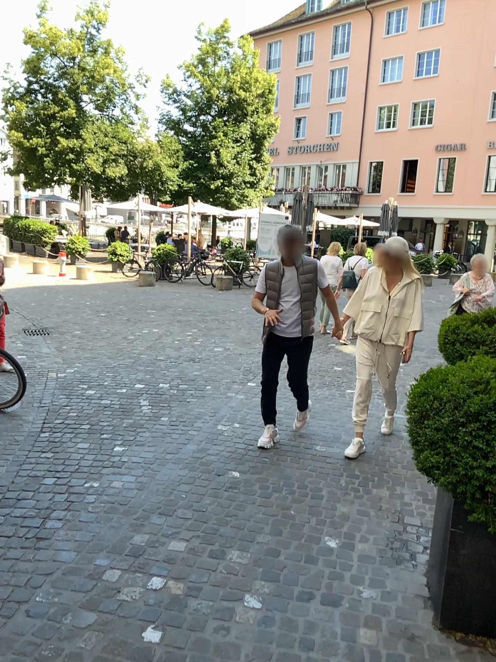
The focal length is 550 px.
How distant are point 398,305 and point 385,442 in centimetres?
116

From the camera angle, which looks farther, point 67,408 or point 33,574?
point 67,408

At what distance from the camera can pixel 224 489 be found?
361 cm

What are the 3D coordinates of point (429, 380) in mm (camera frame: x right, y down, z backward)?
(804, 228, -2465)

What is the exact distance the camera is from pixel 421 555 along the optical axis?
2.90m

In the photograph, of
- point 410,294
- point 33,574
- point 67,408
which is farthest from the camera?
point 67,408

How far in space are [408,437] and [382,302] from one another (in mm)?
1924

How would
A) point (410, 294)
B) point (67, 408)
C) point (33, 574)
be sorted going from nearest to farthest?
point (33, 574) < point (410, 294) < point (67, 408)

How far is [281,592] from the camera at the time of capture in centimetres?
255

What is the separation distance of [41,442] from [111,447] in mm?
545

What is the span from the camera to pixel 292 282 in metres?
4.20

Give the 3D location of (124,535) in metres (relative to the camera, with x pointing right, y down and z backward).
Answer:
(-0.67, 1.11, -2.96)

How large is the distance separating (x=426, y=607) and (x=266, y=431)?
2002 millimetres

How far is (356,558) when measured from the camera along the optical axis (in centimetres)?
285

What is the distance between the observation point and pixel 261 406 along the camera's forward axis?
14.6ft

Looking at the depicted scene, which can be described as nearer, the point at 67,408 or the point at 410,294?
the point at 410,294

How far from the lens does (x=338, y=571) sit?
2727 mm

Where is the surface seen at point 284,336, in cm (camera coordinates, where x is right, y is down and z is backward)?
(27, 6, -425)

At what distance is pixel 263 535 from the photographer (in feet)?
9.98

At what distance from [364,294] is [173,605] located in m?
2.71

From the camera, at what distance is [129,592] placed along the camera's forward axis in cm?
249

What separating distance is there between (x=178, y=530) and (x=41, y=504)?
0.88 meters
